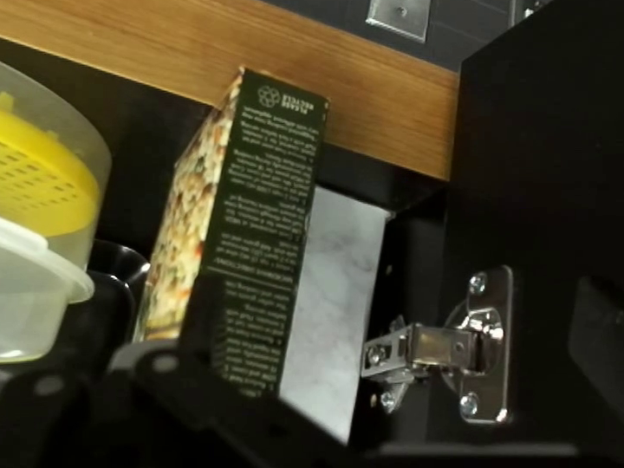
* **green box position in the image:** (267,220)
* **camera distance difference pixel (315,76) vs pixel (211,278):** 128 millimetres
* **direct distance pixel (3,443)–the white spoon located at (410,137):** not in frame
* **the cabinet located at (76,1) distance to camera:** 248 millimetres
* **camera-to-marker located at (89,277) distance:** not in this picture
